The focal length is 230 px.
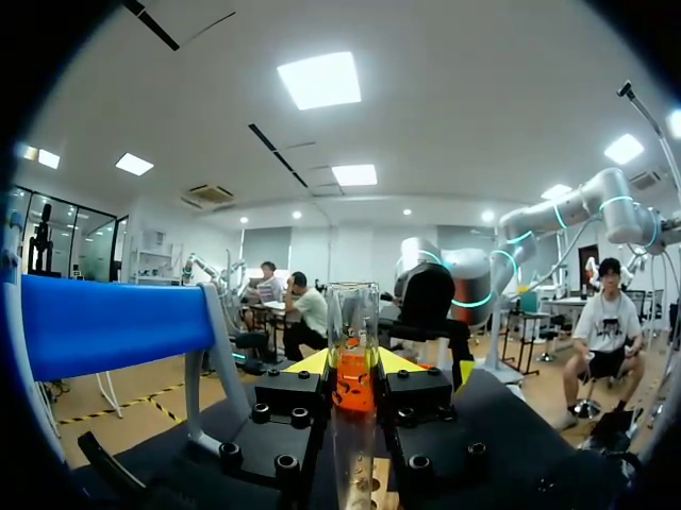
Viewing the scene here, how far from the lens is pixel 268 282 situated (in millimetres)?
2779

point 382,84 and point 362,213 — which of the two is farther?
point 362,213

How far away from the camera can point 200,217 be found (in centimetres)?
439.6

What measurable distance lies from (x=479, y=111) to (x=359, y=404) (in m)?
2.465

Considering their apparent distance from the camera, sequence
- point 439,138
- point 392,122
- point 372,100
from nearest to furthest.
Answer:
point 372,100
point 392,122
point 439,138

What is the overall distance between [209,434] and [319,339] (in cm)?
212.1

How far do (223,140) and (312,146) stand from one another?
1100mm

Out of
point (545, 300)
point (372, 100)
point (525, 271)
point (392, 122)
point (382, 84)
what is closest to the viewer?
point (382, 84)

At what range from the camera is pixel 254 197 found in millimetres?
3883

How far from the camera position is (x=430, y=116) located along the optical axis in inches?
70.18

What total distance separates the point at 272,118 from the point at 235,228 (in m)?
4.436

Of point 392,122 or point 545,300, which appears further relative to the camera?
point 545,300

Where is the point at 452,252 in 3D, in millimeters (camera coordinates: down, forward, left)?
(-30, 452, -217)

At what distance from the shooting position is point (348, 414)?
84 mm

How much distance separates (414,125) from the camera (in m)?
1.974

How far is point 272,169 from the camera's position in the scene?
2922 mm

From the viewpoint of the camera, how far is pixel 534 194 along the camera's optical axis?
3005 millimetres

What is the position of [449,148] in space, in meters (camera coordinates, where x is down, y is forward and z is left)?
(-1.430, 2.285, -1.183)

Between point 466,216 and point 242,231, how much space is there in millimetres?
5780

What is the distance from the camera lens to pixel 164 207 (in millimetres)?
3380

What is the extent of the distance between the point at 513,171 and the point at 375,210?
2.815 meters

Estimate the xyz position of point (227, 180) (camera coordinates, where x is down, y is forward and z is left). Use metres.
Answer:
(-1.395, 3.069, 2.015)

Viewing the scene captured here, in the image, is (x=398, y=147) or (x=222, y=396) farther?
(x=398, y=147)
